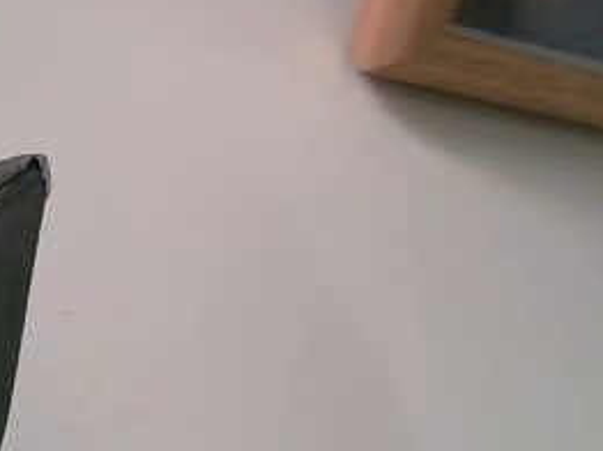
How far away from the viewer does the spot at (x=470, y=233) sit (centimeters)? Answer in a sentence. The spot at (x=470, y=233) is at a depth of 21.3 cm.
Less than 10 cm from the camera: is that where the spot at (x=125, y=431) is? nope
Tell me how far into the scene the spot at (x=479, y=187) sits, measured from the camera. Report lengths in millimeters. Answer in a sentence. The depth of the spot at (x=479, y=187) is 224 mm.
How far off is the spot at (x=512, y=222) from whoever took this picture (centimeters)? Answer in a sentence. The camera is separated from the spot at (x=512, y=222) by 21.9 cm.
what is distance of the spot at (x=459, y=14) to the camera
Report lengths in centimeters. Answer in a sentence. The spot at (x=459, y=14) sits 22.6 cm from the camera.
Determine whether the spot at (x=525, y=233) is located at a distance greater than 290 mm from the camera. nope
